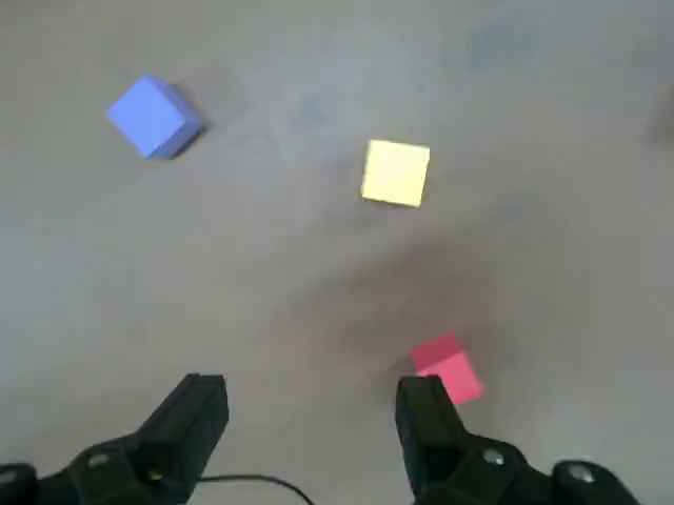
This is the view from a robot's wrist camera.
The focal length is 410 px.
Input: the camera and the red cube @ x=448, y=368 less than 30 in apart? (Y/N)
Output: Y.
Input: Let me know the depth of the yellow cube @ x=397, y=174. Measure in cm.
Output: Approx. 42.6 cm.
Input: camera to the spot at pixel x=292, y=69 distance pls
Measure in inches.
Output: Approx. 18.0 in.
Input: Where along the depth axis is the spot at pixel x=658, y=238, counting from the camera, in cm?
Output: Approx. 49.3 cm.
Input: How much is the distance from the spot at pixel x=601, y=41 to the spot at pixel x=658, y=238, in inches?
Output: Approx. 9.5 in.
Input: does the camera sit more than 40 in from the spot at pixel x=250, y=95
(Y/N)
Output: N.
